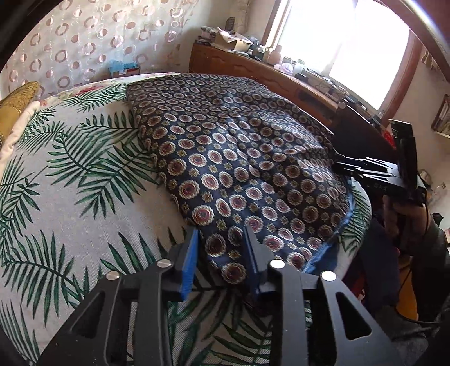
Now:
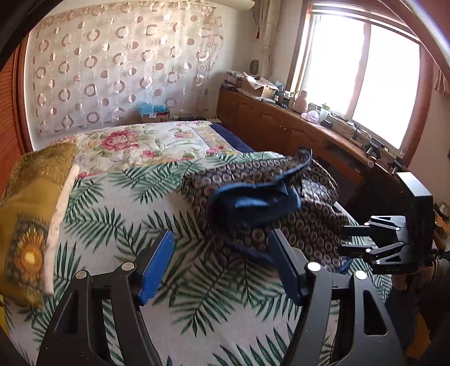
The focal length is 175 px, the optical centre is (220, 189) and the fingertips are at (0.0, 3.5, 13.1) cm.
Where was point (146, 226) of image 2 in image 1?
[81, 126]
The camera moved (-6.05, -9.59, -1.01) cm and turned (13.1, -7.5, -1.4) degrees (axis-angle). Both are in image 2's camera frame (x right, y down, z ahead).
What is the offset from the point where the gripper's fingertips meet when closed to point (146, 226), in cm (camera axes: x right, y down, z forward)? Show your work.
In image 1: (81, 126)
Lens distortion: too large to triangulate
Depth ~ 21.3 cm
Right of the camera ~ -9.9 cm
Down from the camera ~ 4.9 cm
Offset = (right, down, depth) - fingertips = (-9.9, 4.9, 21.3) - (0.0, 3.5, 13.1) = (-9.9, 1.4, 8.2) cm
Would the fingertips close on that exact spot? no
